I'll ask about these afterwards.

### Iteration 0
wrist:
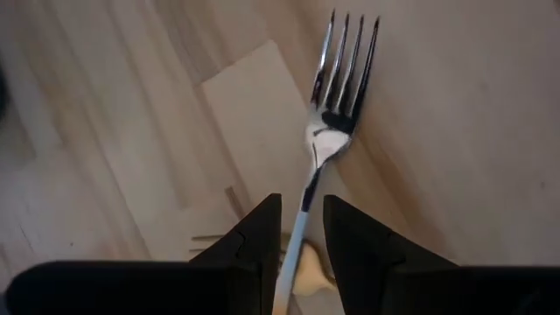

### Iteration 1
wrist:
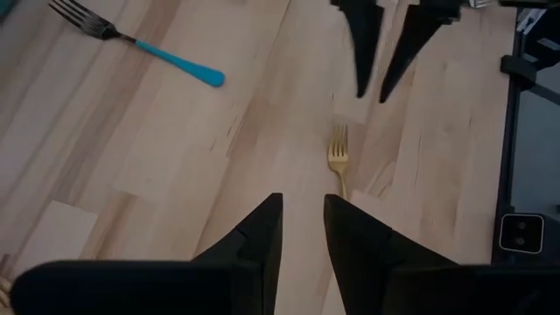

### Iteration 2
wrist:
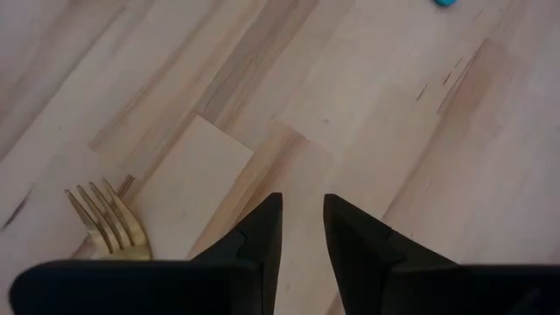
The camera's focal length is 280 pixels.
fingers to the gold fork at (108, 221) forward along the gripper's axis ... 4.1 cm
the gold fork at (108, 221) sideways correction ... 10.9 cm to the left
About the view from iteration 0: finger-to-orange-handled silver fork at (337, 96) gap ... 4.9 cm
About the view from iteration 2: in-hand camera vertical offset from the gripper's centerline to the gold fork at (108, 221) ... 3.2 cm down
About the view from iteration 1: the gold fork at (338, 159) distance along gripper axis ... 20.3 cm
